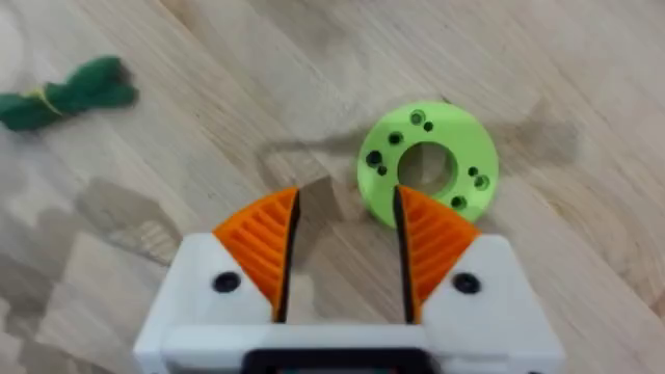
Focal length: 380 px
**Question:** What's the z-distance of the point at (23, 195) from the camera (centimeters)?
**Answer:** 29.0 centimeters.

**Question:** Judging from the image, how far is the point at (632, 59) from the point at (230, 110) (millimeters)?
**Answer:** 272 millimeters.

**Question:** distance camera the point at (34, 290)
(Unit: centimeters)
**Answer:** 29.5 centimeters.

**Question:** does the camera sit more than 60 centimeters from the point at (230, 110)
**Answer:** Nope.

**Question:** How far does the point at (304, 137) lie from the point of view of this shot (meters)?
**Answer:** 0.269 meters.

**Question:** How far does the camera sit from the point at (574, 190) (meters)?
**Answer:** 0.256 meters.

